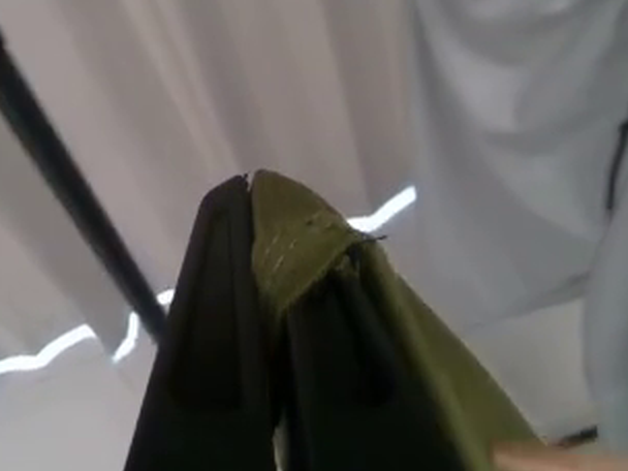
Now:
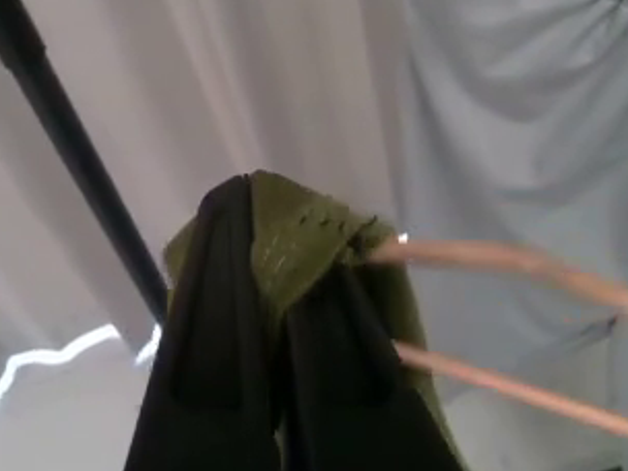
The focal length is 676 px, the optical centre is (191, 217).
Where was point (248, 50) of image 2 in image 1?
[205, 36]
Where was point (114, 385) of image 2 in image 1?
[95, 387]
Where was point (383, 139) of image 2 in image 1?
[345, 117]
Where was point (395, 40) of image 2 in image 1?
[351, 16]
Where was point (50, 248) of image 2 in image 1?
[17, 253]
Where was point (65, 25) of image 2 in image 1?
[14, 22]
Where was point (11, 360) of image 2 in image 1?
out of view
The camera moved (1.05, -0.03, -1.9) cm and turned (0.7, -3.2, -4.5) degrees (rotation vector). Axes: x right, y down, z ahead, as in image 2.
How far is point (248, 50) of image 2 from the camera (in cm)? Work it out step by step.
Match in image 1: (205, 36)
Lens distortion: small
Without the rotation = (205, 36) rotated by (-0.7, 3.2, 4.5) degrees = (257, 47)
Parallax in x = 257 - 248 = 9 px, too small to triangulate
Estimated depth ~ 112.1 cm
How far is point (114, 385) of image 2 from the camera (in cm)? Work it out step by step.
Match in image 1: (95, 387)
Lens distortion: small
Without the rotation = (95, 387) rotated by (-0.7, 3.2, 4.5) degrees = (120, 388)
Parallax in x = 120 - 114 = 6 px, too small to triangulate
Estimated depth ~ 152.3 cm
